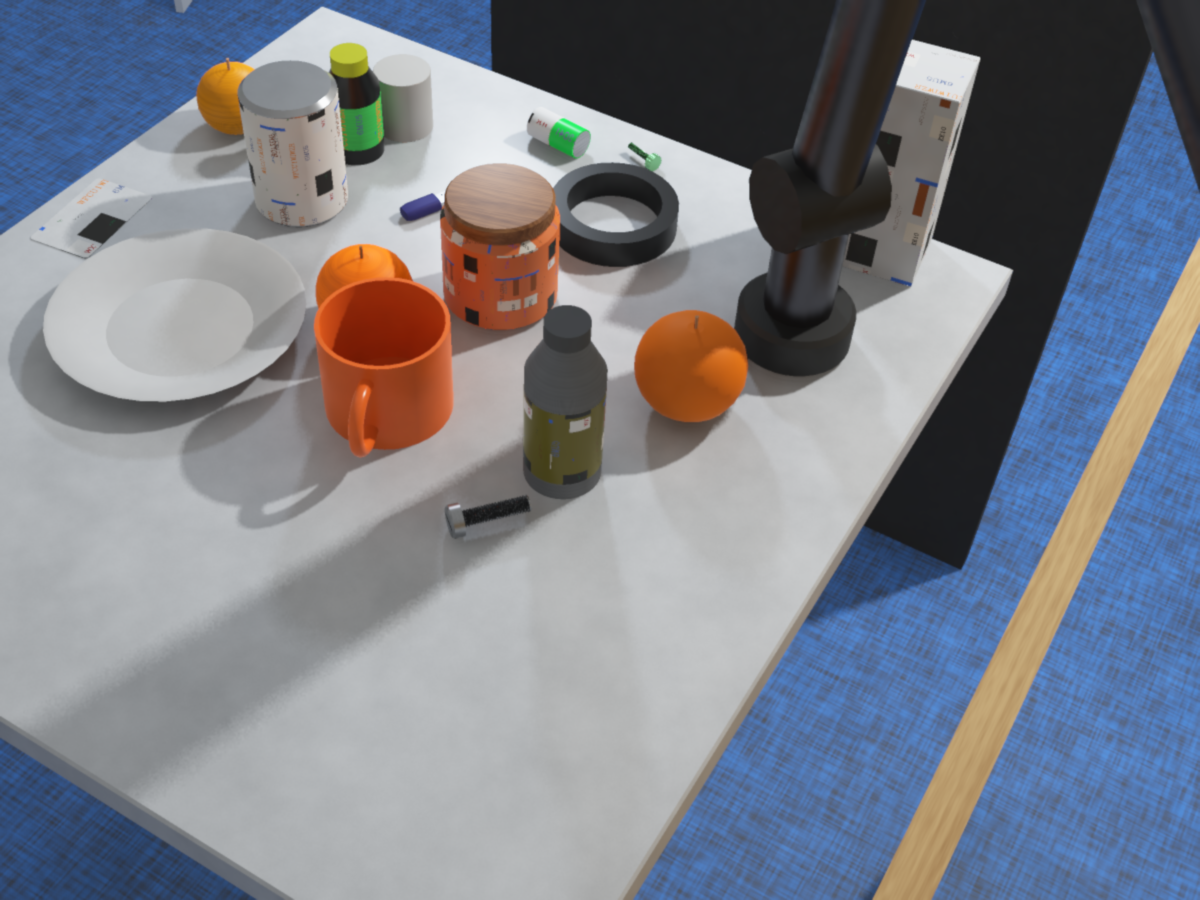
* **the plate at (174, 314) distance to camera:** 1088 mm
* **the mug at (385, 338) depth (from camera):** 1054 mm
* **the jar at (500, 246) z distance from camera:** 1037 mm
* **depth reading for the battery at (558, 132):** 1231 mm
